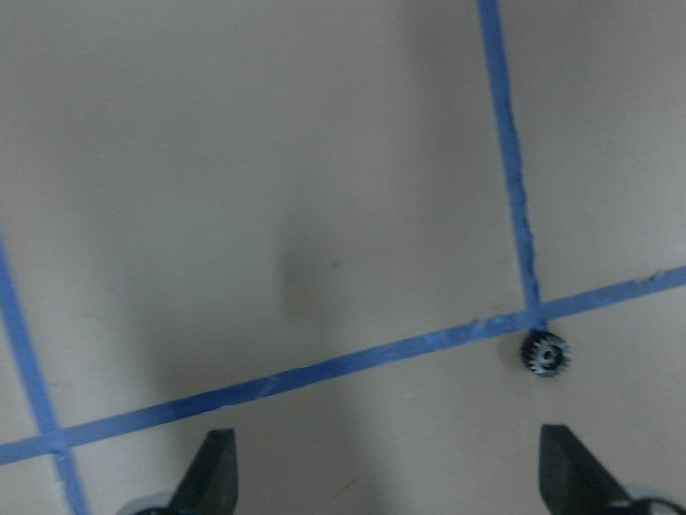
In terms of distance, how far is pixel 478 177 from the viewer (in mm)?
241

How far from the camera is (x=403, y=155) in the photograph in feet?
0.777

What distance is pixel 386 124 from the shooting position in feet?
0.769

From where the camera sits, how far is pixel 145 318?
23.6 cm

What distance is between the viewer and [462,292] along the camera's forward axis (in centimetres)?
24.8

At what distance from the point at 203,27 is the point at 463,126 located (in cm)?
12.7

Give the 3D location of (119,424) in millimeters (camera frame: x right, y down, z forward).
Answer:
(-110, 80, 241)

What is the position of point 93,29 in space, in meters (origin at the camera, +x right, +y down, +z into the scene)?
(-0.111, -0.101, 0.218)

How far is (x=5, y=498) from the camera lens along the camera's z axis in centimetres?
24.1

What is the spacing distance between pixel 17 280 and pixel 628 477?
327mm

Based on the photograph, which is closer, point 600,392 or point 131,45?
point 131,45

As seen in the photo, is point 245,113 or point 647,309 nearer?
point 245,113

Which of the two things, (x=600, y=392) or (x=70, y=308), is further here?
(x=600, y=392)

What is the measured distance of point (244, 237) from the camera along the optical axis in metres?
0.235

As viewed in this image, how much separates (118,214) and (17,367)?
0.287ft

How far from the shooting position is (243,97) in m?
0.227

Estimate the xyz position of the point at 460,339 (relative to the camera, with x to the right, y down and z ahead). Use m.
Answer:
(0.058, 0.040, 0.251)

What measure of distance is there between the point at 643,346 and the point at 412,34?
19.8 cm

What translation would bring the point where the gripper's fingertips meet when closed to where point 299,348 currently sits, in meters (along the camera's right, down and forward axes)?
(-0.035, -0.014, 0.084)

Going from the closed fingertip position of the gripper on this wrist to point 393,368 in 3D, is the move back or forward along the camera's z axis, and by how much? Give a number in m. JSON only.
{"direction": "forward", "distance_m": 0.090}

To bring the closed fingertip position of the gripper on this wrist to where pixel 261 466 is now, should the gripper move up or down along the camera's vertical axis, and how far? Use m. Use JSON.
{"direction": "down", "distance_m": 0.046}

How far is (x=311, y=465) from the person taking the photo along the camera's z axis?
0.828ft

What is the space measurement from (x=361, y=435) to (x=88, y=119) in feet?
0.650

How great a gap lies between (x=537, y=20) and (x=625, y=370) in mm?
183

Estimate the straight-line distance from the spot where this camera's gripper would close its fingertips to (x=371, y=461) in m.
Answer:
0.106
